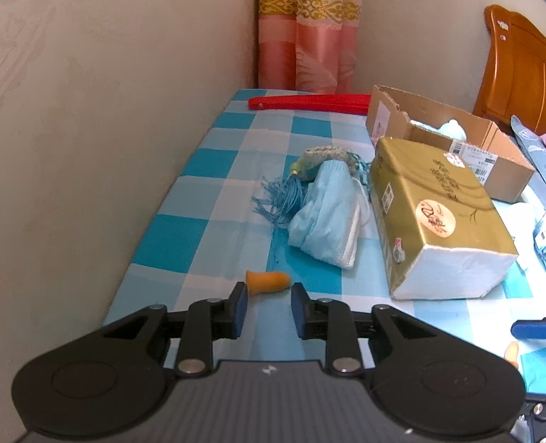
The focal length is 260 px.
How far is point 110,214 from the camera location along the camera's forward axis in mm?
158

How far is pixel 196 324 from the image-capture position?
7.9 cm

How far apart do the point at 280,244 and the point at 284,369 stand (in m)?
0.14

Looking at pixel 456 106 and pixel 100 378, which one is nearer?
pixel 100 378

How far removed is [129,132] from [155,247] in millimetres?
94

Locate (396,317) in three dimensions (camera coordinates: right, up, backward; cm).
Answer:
(4.6, -3.5, -8.5)

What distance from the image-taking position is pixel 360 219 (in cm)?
19.8

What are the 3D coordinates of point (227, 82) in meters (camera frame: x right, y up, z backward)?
(-0.073, 0.226, -0.381)

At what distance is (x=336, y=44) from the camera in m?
0.43

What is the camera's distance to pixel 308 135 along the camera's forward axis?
1.081 feet

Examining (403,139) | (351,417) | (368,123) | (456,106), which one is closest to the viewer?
(351,417)

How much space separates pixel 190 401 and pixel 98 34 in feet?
0.61

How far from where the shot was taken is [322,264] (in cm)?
19.1

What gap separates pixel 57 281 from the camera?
108 mm

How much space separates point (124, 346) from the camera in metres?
0.06

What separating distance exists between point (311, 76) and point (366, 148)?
0.893 feet
